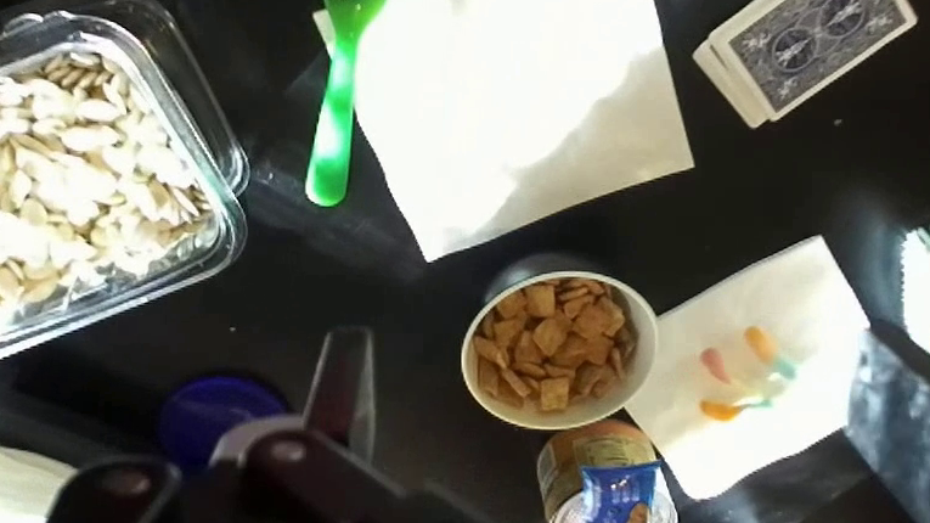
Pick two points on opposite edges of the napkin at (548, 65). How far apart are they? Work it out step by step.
Real size ≈ 16.7 cm
Edges: (364, 132), (659, 26)
Apparent size = √((659 - 364)² + (132 - 26)²) = 313 px
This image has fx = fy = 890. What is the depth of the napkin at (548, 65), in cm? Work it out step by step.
Depth = focal length · real size / apparent size = 890 · 16.7 / 313 = 47.5 cm
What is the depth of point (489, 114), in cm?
48.9
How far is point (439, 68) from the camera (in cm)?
47.4
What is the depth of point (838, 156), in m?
0.513
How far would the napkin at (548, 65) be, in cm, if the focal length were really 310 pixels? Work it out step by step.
Depth = focal length · real size / apparent size = 310 · 16.7 / 313 = 16.5 cm
